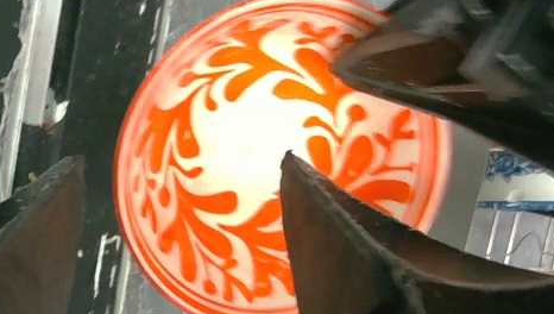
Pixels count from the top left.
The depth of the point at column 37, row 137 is 20 centimetres.
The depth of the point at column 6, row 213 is 9 centimetres.
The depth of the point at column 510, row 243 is 48 centimetres.
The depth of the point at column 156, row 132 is 18 centimetres.
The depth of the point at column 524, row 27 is 10 centimetres.
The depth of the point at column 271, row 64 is 20 centimetres.
